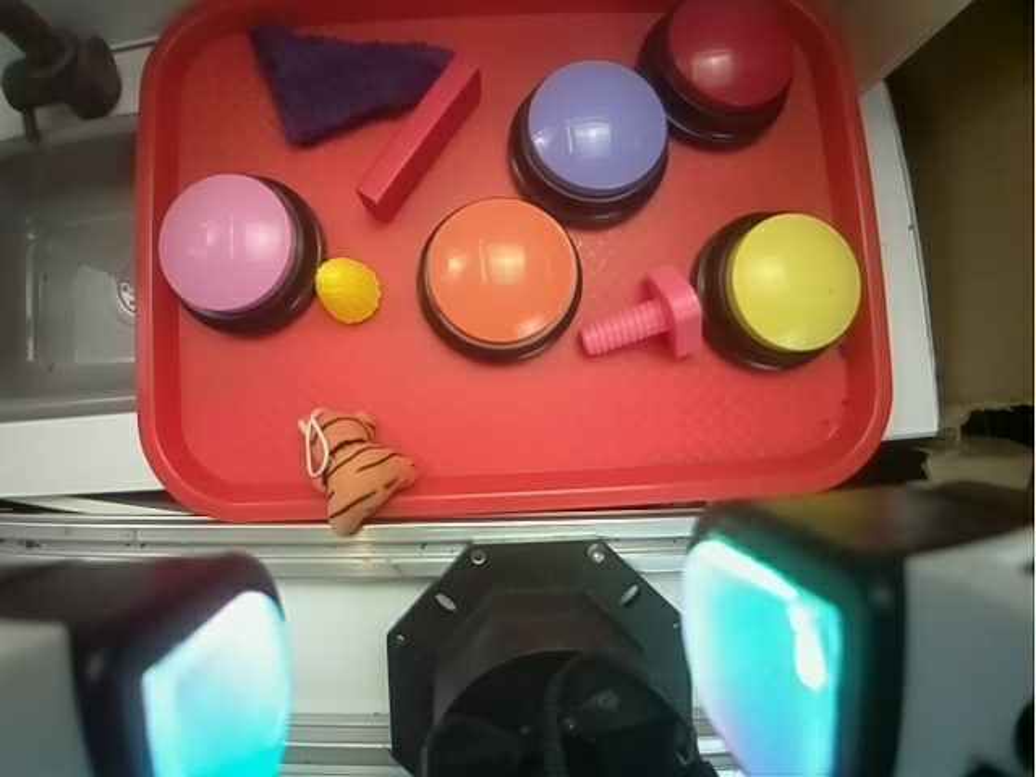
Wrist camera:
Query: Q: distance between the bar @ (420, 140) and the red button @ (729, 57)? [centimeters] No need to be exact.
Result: approx 17 centimeters
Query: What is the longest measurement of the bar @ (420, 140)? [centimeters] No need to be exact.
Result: Roughly 9 centimeters.
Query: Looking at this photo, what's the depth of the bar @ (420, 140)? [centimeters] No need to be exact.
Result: That's 26 centimeters.
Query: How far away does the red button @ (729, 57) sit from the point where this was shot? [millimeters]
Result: Depth: 263 millimeters.
